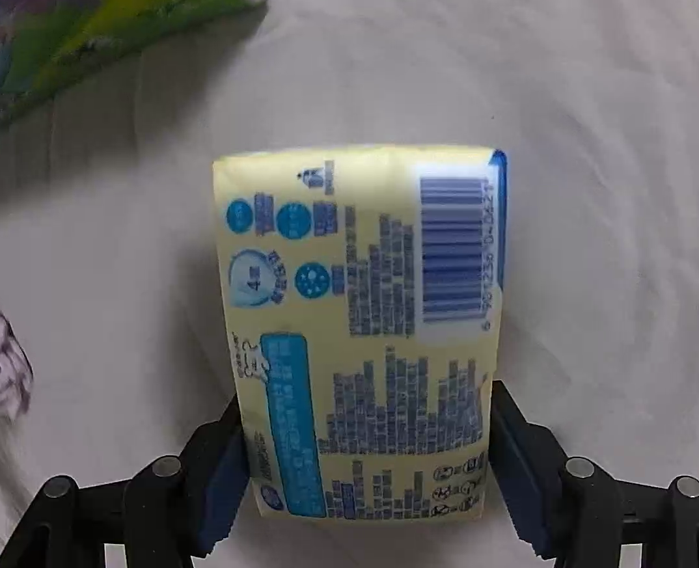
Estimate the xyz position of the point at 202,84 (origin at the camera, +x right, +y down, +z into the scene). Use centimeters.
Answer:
(-5.3, -7.0, 12.2)

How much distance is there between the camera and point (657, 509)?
0.187 feet

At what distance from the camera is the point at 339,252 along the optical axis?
7.8 cm

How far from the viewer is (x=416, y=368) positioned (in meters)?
0.08

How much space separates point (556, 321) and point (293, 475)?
0.307ft

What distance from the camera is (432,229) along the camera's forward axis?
7.6cm

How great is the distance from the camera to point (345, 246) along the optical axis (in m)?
0.08

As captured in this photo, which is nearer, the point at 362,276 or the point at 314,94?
the point at 362,276

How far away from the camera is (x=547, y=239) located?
11.5 centimetres

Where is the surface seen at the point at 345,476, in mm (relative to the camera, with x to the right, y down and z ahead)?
(-1, 47, 90)

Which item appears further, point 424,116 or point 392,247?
point 424,116

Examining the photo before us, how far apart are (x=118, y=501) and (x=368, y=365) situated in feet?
0.22

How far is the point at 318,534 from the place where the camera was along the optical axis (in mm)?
142

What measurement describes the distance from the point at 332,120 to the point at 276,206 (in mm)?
58

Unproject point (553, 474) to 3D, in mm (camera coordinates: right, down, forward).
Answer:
(43, 42, 71)

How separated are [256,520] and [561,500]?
129mm

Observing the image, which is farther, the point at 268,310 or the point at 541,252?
the point at 541,252

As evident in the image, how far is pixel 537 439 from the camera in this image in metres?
0.08

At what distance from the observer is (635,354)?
113 mm

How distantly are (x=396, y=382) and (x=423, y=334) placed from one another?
1.2cm
